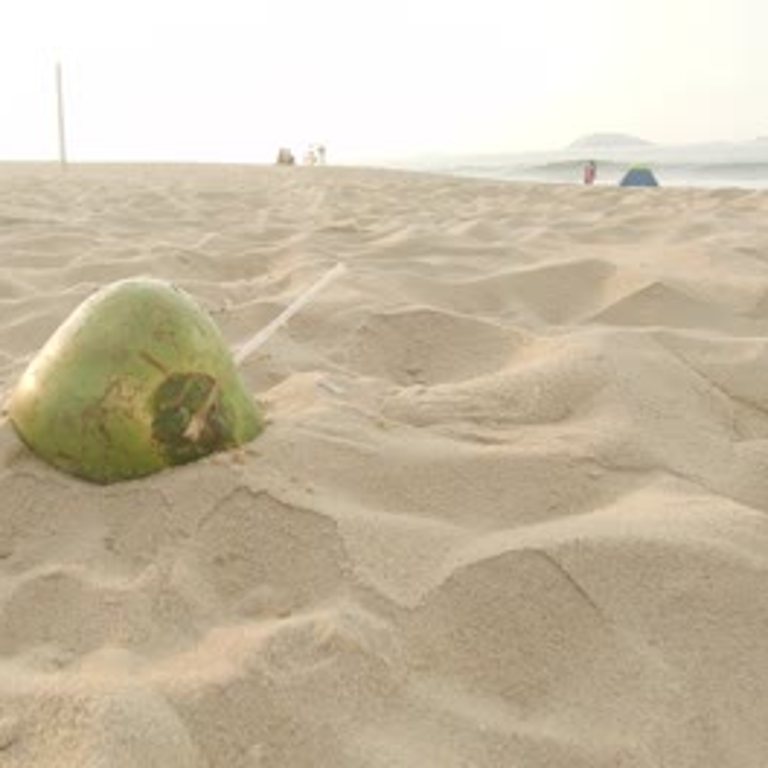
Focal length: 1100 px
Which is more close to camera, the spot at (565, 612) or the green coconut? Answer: The spot at (565, 612), it seems.
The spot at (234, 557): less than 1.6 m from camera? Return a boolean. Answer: True
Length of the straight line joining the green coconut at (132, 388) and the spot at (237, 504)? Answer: Just about 0.121 m.
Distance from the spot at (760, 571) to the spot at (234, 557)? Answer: About 0.331 m apart.
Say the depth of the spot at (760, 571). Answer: About 0.685 m from the camera.
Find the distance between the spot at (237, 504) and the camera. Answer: About 0.765 m from the camera.
